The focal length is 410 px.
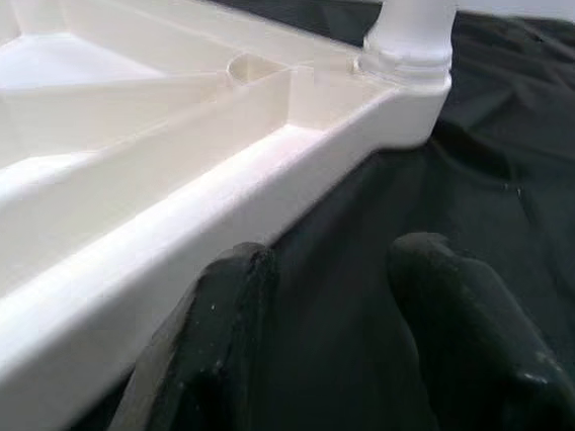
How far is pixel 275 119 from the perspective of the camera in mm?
209

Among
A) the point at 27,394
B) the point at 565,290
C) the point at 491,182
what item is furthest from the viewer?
the point at 491,182

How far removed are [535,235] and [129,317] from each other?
16.0 centimetres

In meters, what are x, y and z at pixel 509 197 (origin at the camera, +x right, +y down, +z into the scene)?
(0.106, -0.008, 0.191)

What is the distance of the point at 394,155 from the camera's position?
0.210 metres

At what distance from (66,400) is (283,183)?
9.0 cm

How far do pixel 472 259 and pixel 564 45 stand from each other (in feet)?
1.370

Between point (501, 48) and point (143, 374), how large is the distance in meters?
0.410

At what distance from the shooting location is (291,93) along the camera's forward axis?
202mm

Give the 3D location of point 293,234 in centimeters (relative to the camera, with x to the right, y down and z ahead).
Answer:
(0.2, 0.7, 15.6)

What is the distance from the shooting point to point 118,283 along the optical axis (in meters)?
0.100

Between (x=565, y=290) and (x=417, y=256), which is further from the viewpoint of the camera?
(x=565, y=290)

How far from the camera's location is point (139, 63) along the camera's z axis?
0.262 m

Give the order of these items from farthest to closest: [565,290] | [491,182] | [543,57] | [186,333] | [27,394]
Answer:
[543,57] → [491,182] → [565,290] → [27,394] → [186,333]

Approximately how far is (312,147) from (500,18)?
372 millimetres

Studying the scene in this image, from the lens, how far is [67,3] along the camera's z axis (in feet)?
0.901

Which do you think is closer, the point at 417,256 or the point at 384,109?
the point at 417,256

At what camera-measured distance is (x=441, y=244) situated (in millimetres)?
89

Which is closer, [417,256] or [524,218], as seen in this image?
[417,256]

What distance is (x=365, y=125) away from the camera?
0.183m

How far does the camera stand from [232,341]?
0.202 ft

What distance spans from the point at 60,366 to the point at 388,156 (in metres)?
0.168

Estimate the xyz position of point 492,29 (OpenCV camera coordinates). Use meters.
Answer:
(0.204, -0.185, 0.398)
